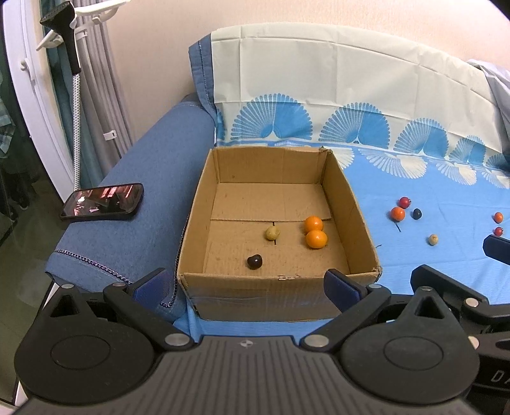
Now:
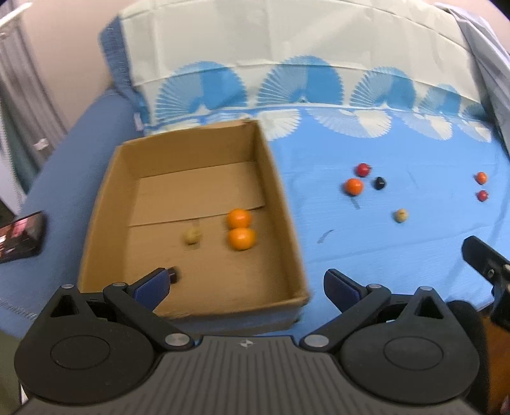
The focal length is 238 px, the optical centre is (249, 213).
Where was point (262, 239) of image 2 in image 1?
[330, 243]
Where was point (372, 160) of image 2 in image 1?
[411, 196]
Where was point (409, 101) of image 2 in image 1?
[442, 150]
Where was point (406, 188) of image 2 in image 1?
[437, 220]
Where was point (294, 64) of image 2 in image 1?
[353, 109]
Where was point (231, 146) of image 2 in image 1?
[306, 168]
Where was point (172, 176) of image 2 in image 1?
[251, 185]
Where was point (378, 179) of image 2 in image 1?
[416, 210]
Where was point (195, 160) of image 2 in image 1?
[273, 175]
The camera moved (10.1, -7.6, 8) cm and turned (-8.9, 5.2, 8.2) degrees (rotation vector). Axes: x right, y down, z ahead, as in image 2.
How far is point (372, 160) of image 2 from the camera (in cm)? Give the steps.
In image 1: (411, 196)
Lens distortion: too large to triangulate
Depth by eye ~ 51.8 cm
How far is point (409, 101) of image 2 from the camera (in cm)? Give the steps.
In image 1: (442, 150)
Lens distortion: too large to triangulate
Depth by eye ~ 62.3 cm
